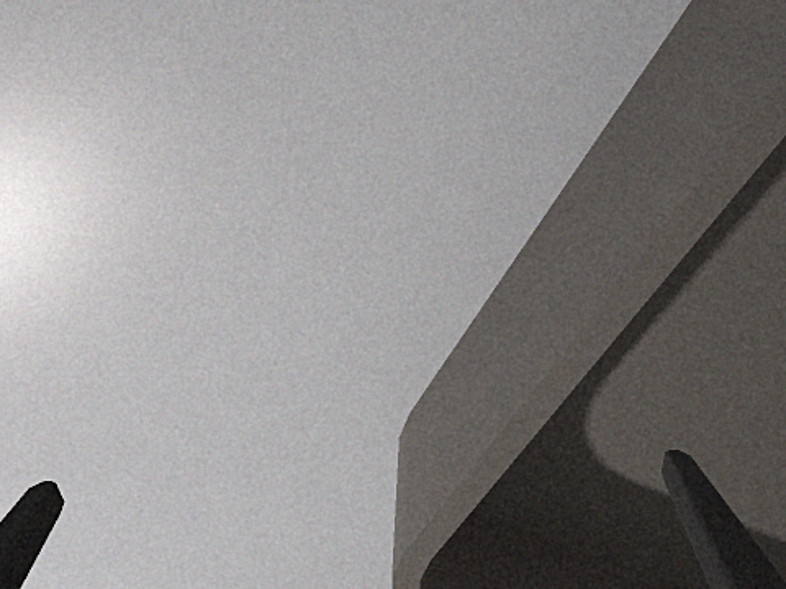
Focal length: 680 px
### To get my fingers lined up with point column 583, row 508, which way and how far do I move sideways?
right by 68 mm

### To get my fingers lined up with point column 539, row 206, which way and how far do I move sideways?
right by 42 mm

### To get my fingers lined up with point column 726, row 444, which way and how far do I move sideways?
right by 111 mm

